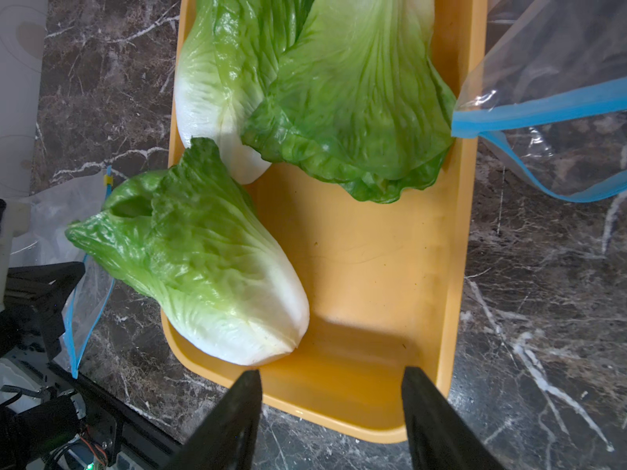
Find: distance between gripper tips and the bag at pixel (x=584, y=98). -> 14.8 centimetres
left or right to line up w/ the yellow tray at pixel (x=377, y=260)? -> right
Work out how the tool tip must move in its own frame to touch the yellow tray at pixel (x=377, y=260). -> 4.1 centimetres to the right, 3.8 centimetres down and 14.0 centimetres forward
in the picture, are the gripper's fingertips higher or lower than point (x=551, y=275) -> lower
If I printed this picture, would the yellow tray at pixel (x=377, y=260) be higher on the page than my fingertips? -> yes
